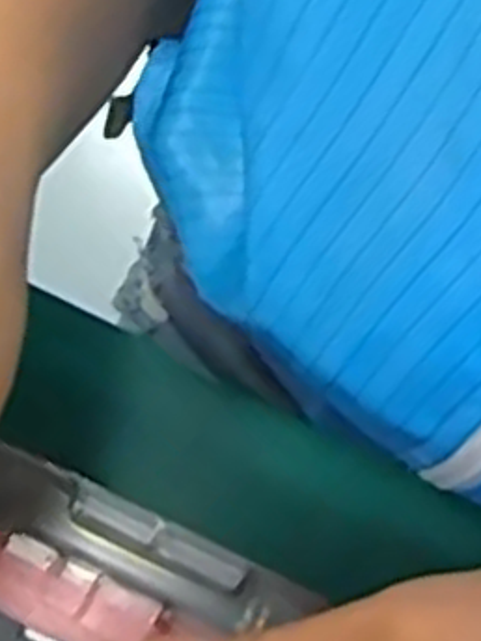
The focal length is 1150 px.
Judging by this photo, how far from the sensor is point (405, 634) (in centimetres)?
19.7

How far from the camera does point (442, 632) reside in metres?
0.194

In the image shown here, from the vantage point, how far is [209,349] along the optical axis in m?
0.433

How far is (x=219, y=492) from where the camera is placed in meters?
0.309

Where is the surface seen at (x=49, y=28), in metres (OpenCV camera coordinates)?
(-0.044, -0.067, 0.264)

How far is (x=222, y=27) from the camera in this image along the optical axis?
278mm

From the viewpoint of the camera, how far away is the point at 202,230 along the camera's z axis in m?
0.266

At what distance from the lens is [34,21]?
0.855ft

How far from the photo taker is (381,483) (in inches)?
11.28

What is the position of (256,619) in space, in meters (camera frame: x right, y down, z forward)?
(0.004, 0.062, 0.244)

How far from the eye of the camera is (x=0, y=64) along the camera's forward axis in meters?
0.246

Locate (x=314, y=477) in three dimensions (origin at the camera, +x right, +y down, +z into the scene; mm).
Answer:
(19, 40, 296)
